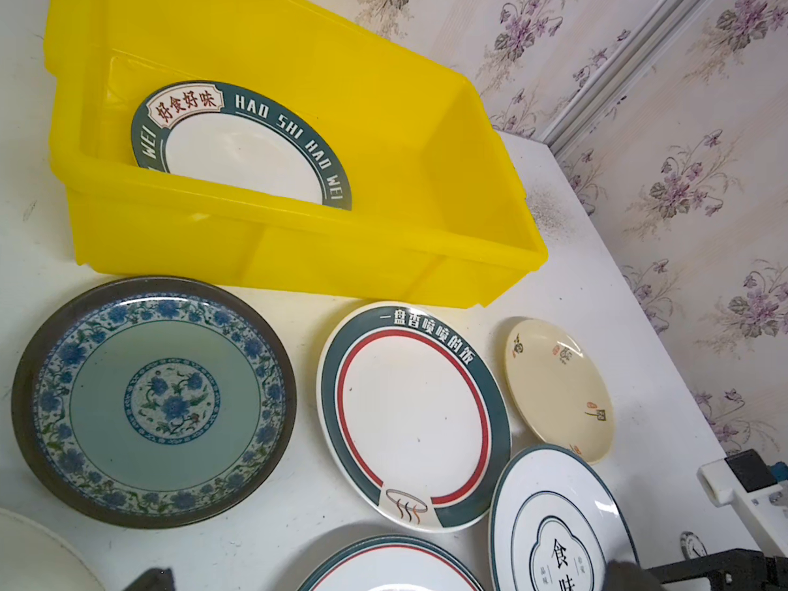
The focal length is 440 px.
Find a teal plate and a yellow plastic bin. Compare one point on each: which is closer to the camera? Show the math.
Teal plate: pixel (154, 383), depth ≈ 27.3 cm
Yellow plastic bin: pixel (154, 19), depth ≈ 36.2 cm
Comparison: 27.3 < 36.2
Closer: teal plate
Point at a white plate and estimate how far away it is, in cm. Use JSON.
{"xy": [559, 528], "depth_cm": 38.7}
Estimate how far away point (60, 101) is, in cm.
22.4
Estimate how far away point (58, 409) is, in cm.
24.0
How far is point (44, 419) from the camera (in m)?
0.232
